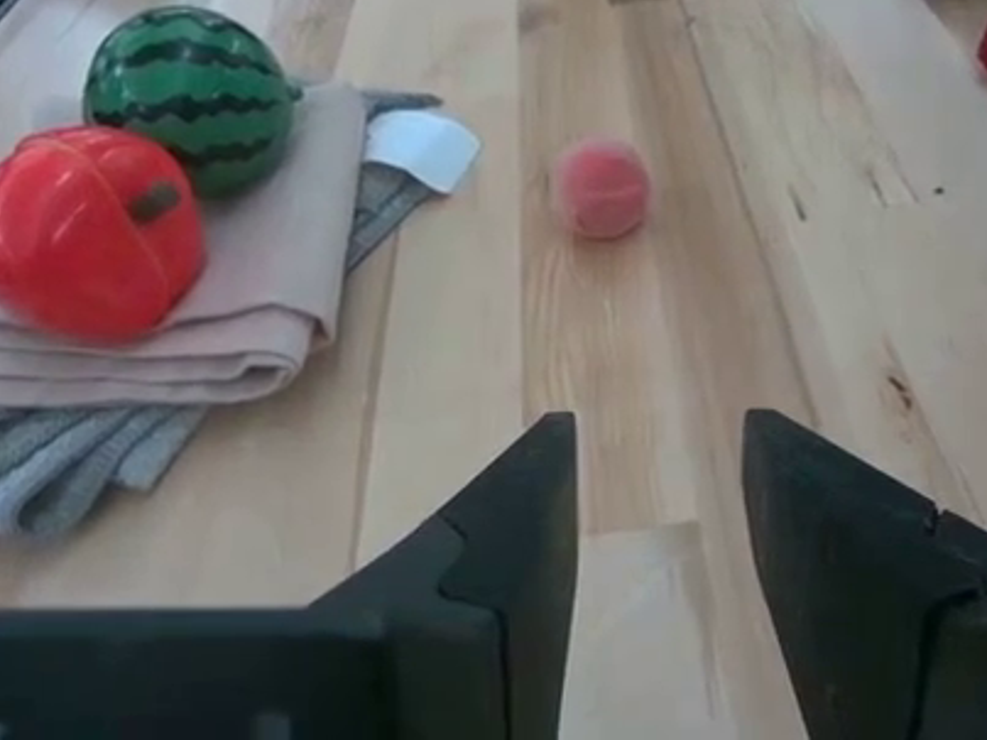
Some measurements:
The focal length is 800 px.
Width of the red tomato near column 82, row 226 greater than 0.08 m? Return a boolean. false
Depth to the striped green melon near column 194, row 91, please. 0.236 m
Checking: how far is the red tomato near column 82, row 226 from my camera right now? 0.203 m
